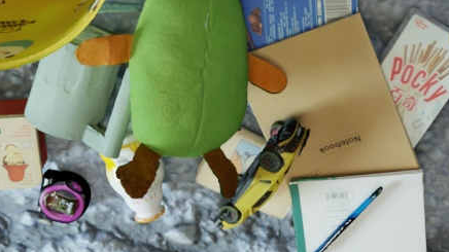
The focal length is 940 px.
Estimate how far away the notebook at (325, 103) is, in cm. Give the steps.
Opposite edges: (300, 33), (356, 175)
Physical span ≈ 16.6 cm
Apparent span = √((356 − 300)² + (175 − 33)²) = 153 px
Distance from the camera = focal length × physical span / apparent span = 940 × 16.6 / 153 = 102.0 cm
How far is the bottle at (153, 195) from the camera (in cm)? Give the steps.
Opposite edges: (99, 154), (147, 223)
Physical span ≈ 9.3 cm
Apparent span = √((147 − 99)² + (223 − 154)²) = 84 px
Distance from the camera = focal length × physical span / apparent span = 940 × 9.3 / 84 = 104.1 cm
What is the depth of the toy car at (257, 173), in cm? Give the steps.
Opposite edges: (298, 120), (227, 230)
Physical span ≈ 14.0 cm
Apparent span = √((298 − 227)² + (230 − 120)²) = 131 px
Distance from the camera = focal length × physical span / apparent span = 940 × 14.0 / 131 = 100.5 cm
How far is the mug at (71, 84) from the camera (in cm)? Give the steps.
Opposite edges: (98, 28), (99, 153)
Physical span ≈ 13.1 cm
Apparent span = √((99 − 98)² + (153 − 28)²) = 125 px
Distance from the camera = focal length × physical span / apparent span = 940 × 13.1 / 125 = 98.5 cm
